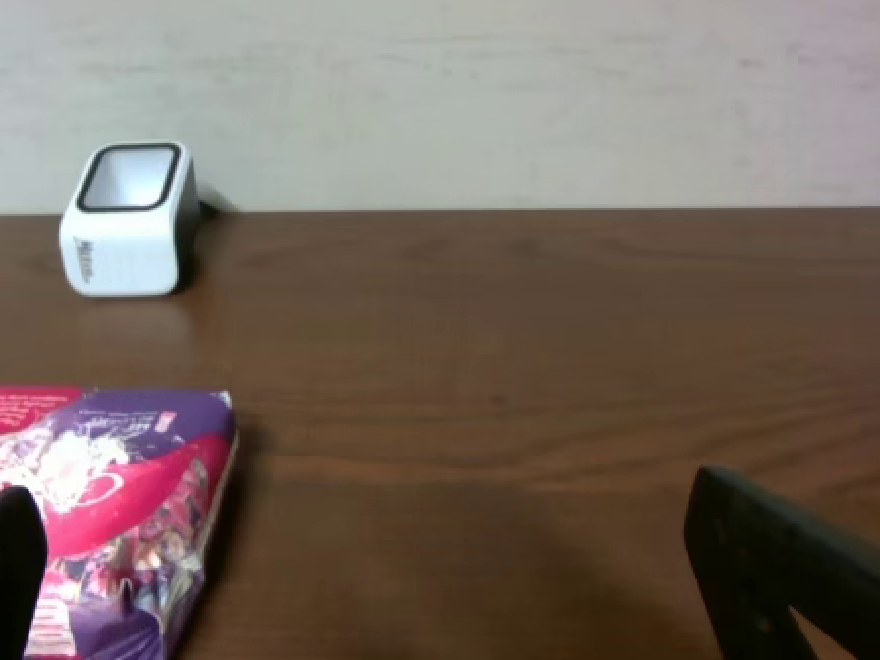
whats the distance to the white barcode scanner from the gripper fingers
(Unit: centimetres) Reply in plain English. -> From the end effector fingertips to the white barcode scanner it is 42.1 cm.
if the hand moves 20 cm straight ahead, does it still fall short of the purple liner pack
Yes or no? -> No.
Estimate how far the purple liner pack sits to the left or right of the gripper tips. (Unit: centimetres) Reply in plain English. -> The side-to-side move that centers the gripper on the purple liner pack is 9.5 cm to the left.
